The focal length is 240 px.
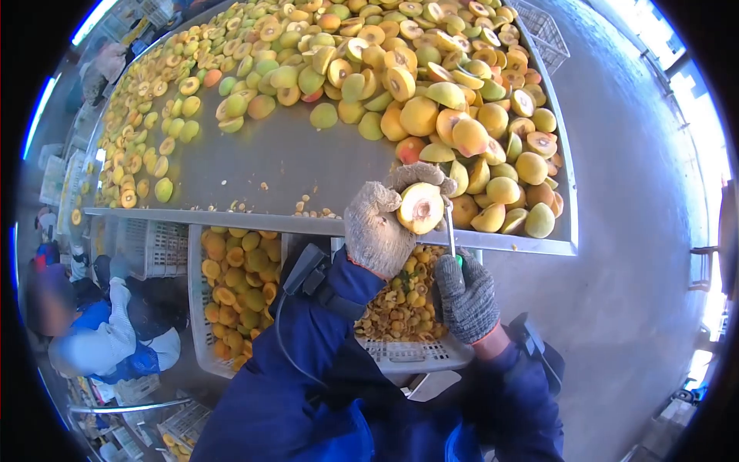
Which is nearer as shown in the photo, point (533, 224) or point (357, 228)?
point (357, 228)

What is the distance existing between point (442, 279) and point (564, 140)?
0.446 m

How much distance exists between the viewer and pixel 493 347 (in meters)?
0.246

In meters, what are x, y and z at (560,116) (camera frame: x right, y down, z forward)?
(0.424, -0.284, 0.367)

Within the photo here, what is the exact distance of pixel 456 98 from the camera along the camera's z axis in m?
0.307

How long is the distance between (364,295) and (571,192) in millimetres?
452

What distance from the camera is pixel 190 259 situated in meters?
0.555

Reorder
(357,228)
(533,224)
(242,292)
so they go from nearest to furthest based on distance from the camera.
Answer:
1. (357,228)
2. (533,224)
3. (242,292)

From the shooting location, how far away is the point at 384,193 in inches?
9.72

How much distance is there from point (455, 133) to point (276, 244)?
0.509m

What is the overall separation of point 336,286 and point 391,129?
28.7cm

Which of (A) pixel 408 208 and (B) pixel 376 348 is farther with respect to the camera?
(B) pixel 376 348

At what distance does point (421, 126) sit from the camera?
34.9cm

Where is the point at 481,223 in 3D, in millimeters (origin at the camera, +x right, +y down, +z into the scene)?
(174, -25, 364)

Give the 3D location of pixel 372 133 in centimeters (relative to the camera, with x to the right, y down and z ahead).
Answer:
(-0.7, -19.7, 41.5)

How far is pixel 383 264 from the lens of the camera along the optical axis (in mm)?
272

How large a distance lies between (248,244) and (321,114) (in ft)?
1.366

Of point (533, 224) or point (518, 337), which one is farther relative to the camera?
point (533, 224)

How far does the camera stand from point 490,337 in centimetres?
25.1

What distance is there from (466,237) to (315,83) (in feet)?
1.332

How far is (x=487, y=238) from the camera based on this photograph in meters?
0.357

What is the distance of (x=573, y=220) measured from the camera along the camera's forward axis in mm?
353

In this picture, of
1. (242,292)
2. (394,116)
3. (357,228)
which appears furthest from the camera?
(242,292)
